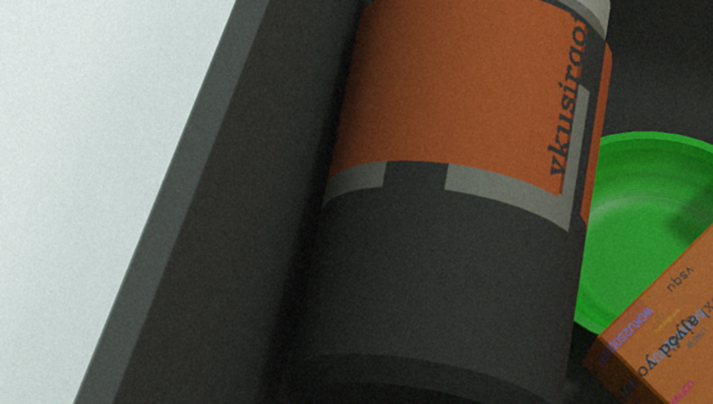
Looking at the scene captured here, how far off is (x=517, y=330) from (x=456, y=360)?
0.067 feet

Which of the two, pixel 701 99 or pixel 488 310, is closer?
pixel 488 310

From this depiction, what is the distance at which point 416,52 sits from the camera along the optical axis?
1.872ft

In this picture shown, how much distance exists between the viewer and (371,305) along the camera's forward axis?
0.545 m

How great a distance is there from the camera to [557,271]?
560 mm

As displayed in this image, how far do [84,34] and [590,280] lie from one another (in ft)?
0.655

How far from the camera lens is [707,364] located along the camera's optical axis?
0.556m

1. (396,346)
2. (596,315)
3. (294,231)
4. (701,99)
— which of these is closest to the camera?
(396,346)

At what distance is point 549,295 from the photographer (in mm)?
556

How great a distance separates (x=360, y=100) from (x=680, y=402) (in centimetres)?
12.3

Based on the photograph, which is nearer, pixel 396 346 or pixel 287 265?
pixel 396 346

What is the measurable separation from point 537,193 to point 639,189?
0.353 feet

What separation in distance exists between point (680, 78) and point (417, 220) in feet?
0.589

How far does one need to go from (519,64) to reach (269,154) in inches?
3.27

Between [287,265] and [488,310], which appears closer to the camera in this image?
[488,310]

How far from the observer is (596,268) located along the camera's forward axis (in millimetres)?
640

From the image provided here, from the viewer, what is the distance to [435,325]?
1.768ft

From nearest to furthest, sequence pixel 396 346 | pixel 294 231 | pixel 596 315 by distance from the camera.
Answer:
pixel 396 346 < pixel 294 231 < pixel 596 315

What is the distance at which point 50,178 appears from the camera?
2.193 feet

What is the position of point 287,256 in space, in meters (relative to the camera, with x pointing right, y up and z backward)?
(-0.020, -0.016, -0.584)

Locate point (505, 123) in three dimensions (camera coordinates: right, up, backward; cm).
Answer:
(4.1, 2.2, -56.0)

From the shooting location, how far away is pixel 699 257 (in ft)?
1.851

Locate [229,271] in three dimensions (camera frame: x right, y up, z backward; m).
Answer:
(-0.032, -0.017, -0.505)
